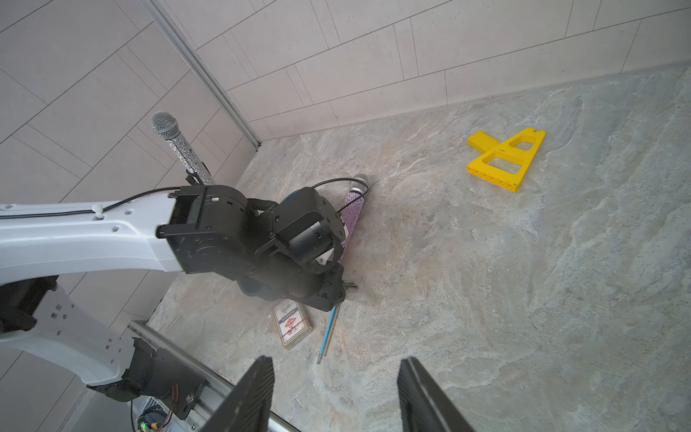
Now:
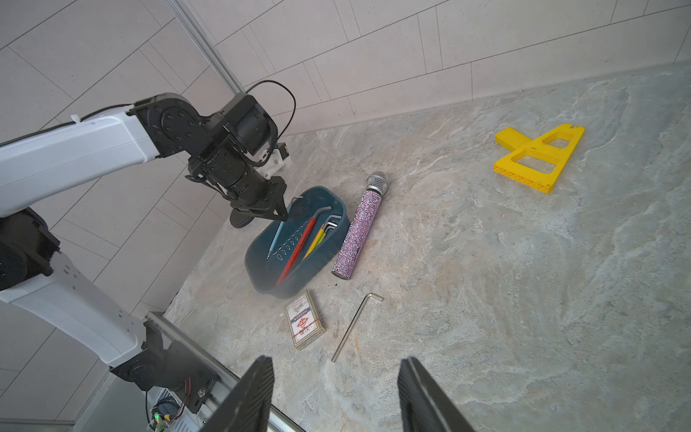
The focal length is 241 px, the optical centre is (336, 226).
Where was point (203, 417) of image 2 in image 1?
[192, 423]
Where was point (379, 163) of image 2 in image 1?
[361, 166]
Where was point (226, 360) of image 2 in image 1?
[214, 364]
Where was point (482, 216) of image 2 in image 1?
[457, 215]
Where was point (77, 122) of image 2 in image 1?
moved
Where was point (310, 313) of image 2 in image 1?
[298, 313]
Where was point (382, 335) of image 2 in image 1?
[367, 330]
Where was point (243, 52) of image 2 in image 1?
[224, 57]
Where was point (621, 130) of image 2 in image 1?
[576, 134]
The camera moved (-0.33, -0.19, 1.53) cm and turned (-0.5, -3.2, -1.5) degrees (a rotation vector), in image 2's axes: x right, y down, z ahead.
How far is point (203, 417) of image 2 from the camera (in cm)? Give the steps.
In image 1: (192, 423)
Lens distortion: small, but non-square pixels can throw off triangulation
Depth by eye ≈ 46.0 cm
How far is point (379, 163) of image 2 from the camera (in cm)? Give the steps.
In image 1: (361, 166)
Lens distortion: small
Corrected for the turn = (361, 166) rotated by (0.5, 3.2, 1.5) degrees = (376, 164)
Parallax in x = 376 − 379 = -3 px, too small to triangulate
Depth by eye ≈ 60.8 cm
